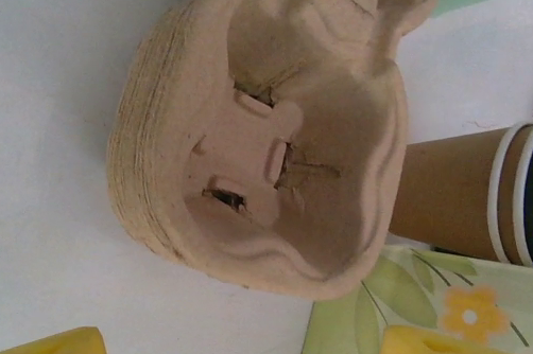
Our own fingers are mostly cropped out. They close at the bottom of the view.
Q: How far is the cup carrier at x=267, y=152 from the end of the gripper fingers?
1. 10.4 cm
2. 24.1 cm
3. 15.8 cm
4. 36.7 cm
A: 1.
